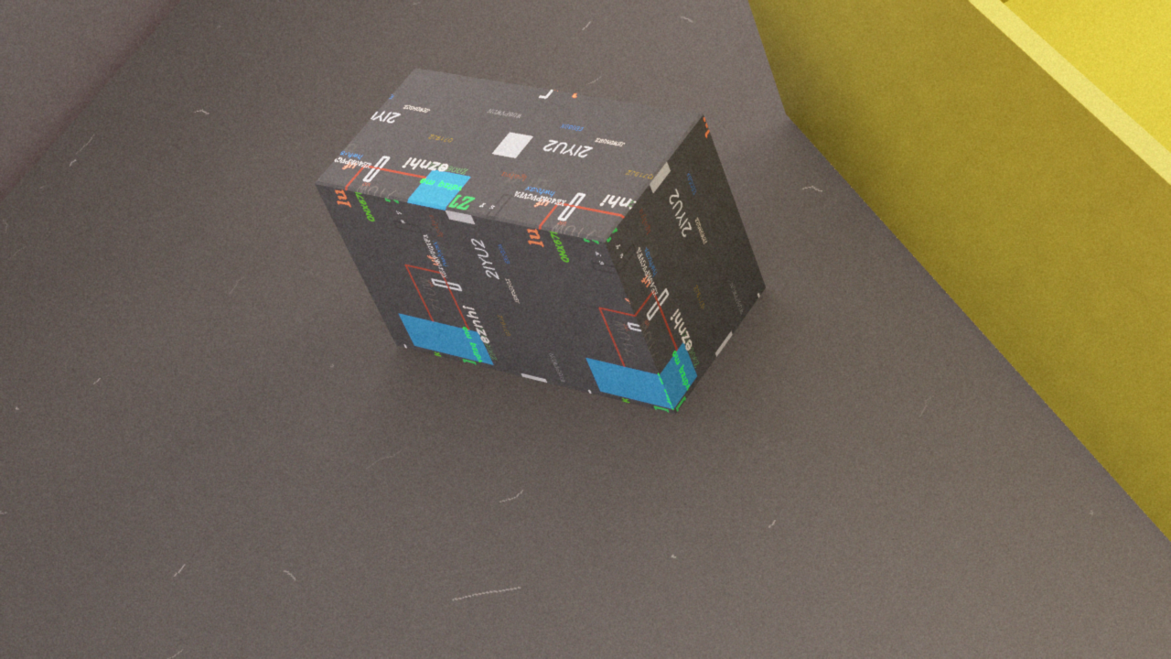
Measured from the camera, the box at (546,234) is 30.8 in away.
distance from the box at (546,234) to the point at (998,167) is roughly 6.2 in
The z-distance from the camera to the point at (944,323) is 31.9 in.
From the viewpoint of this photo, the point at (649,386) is 32.0 in away.
